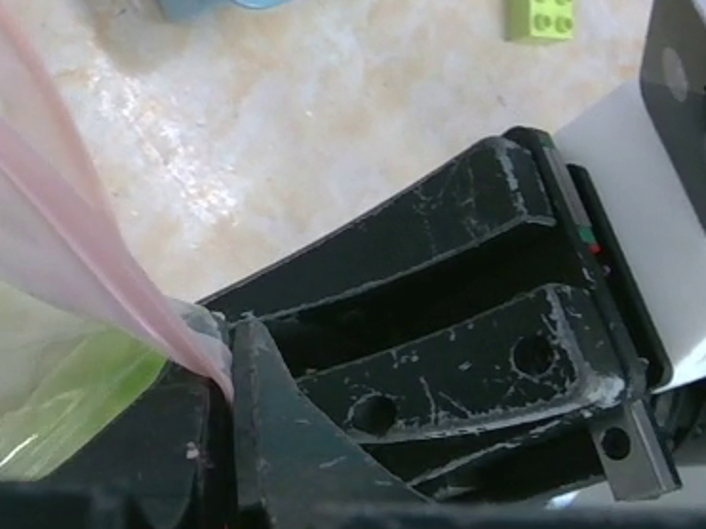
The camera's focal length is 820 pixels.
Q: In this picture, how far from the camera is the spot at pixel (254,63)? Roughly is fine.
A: 42 centimeters
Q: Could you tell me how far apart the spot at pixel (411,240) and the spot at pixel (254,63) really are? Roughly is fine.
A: 27 centimeters
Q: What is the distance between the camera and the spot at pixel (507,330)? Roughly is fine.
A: 16 centimeters
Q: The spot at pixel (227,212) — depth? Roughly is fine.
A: 42 centimeters
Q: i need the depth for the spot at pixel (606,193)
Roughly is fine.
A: 18 centimeters
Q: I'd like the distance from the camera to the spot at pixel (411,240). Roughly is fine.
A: 17 centimeters
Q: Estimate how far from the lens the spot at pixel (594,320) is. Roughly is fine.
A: 16 centimeters
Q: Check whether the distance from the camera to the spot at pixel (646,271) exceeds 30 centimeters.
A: nope
